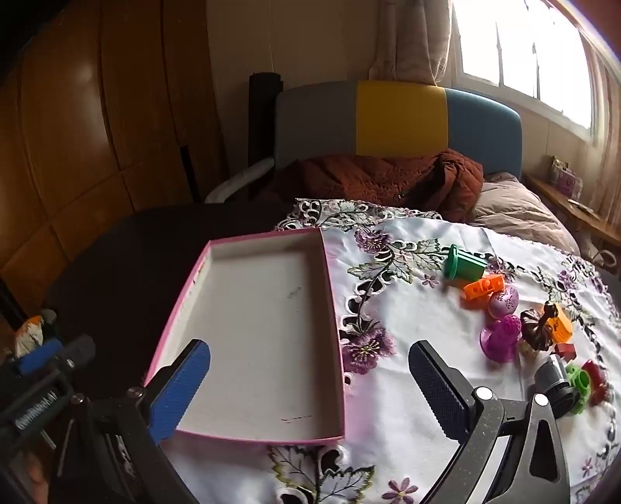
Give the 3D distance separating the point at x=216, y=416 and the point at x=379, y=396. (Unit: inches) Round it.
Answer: Around 6 in.
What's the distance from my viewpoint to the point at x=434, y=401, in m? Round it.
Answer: About 0.08 m from the camera.
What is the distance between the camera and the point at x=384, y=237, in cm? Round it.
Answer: It's about 39 cm away.
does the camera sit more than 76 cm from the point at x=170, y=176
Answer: yep
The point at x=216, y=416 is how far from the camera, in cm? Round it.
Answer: Somewhere near 18 cm.
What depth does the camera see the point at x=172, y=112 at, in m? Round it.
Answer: Around 0.86 m.
